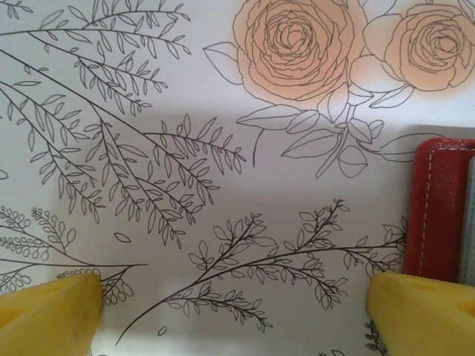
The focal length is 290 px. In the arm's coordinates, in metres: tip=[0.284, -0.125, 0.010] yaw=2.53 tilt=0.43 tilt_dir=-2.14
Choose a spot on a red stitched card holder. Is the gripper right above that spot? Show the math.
Red stitched card holder: pixel (441, 159)
Going straight down, the gripper lands at: (245, 284)
Error right in the picture ~ 0.056 m
Error up in the picture ~ 0.040 m
Picture right, in the arm's axes = (cos(yaw), sin(yaw)) = (cos(2.53), sin(2.53)) = (-0.819, 0.574)
Picture up, in the arm's axes = (-sin(yaw), cos(yaw)) = (-0.574, -0.819)
Move = error right * picture right + error up * picture up = 0.056 * (-0.819, 0.574) + 0.040 * (-0.574, -0.819) = (-0.069, -0.001) m
Target = tip + move = (0.284, -0.125) + (-0.069, -0.001) = (0.215, -0.126) m
Length of the move = sqrt((-0.069)**2 + (-0.001)**2) = 0.069 m
Lined up (within 0.02 m)? 0.069 >= 0.02, so no
